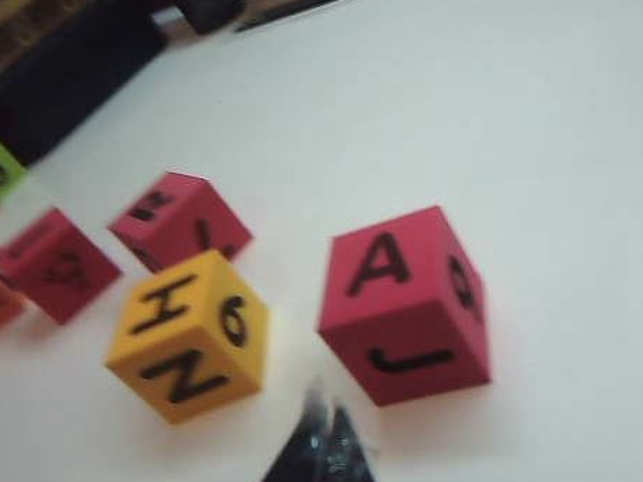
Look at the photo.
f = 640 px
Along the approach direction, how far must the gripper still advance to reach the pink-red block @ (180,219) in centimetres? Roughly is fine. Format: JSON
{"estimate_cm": 24}

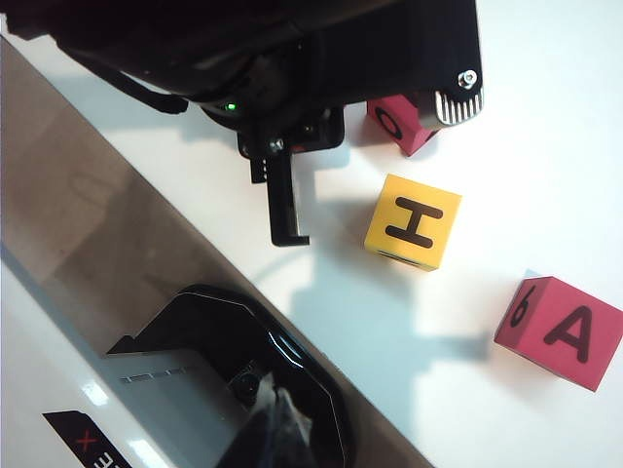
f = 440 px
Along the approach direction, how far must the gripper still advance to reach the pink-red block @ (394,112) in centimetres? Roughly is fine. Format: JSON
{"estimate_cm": 24}

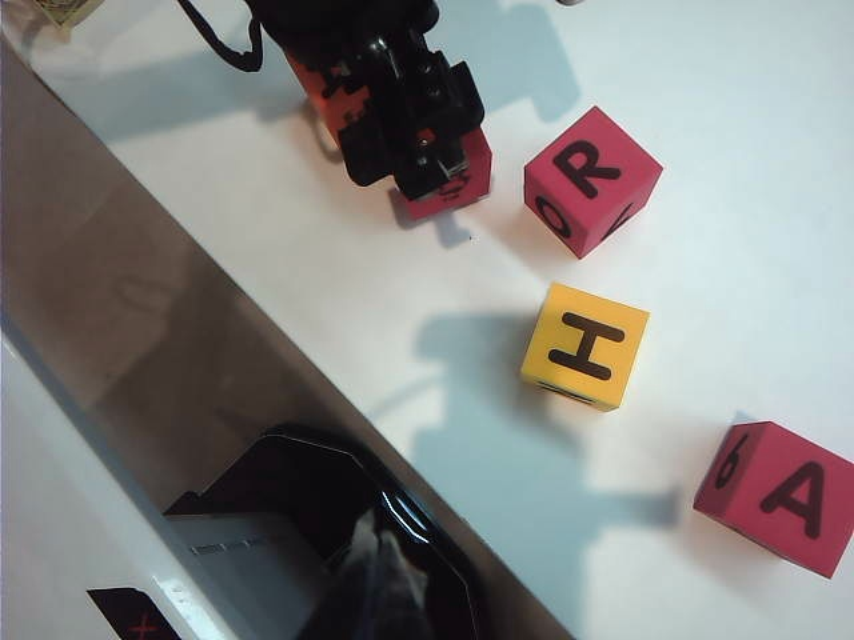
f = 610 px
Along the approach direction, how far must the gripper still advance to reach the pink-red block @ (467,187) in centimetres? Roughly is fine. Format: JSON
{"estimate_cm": 27}

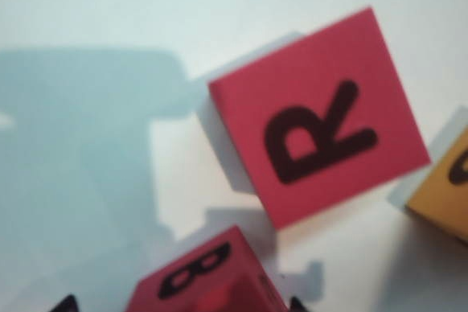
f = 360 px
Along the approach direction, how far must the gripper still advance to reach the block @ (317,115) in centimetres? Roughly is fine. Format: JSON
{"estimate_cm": 4}

